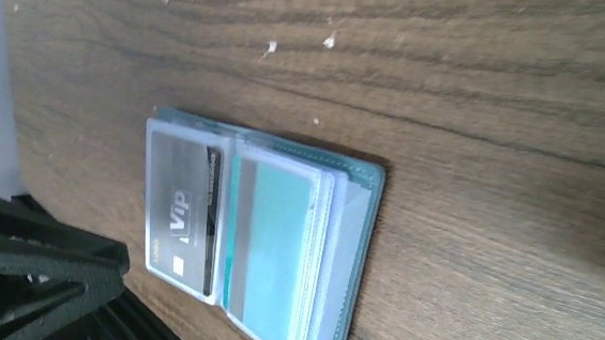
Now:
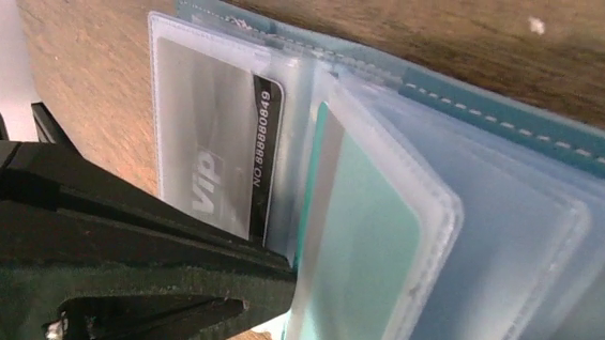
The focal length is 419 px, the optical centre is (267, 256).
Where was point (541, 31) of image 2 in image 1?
[317, 123]
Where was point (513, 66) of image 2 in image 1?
[311, 135]
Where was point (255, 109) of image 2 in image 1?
[207, 164]
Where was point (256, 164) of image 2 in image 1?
[209, 192]
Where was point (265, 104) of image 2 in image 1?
[212, 160]
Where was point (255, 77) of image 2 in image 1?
[207, 147]
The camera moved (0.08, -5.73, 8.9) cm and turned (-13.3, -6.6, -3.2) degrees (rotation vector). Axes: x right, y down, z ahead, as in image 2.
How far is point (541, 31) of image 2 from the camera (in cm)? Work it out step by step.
In image 1: (317, 123)
Lens distortion: small
Corrected for the turn = (317, 123) rotated by (13.3, 6.6, 3.2) degrees = (387, 5)
Parallax in x = 387 − 541 = -154 px
Pixels from centre = 387 − 267 = 120 px
Depth = (focal length × move right − pixels from centre × move ahead) / parallax = (419 × 0.08 − 120 × 8.9) / (-154) = (33.52 − 1068) / (-154) = -1034.48 / (-154) = 6.7 cm
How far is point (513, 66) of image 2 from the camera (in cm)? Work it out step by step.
In image 1: (311, 135)
Lens distortion: small
Corrected for the turn = (311, 135) rotated by (13.3, 6.6, 3.2) degrees = (379, 20)
Parallax in x = 379 − 513 = -134 px
Pixels from centre = 379 − 267 = 112 px
Depth = (focal length × move right − pixels from centre × move ahead) / parallax = (419 × 0.08 − 112 × 8.9) / (-134) = (33.52 − 996.8) / (-134) = -963.28 / (-134) = 7.2 cm
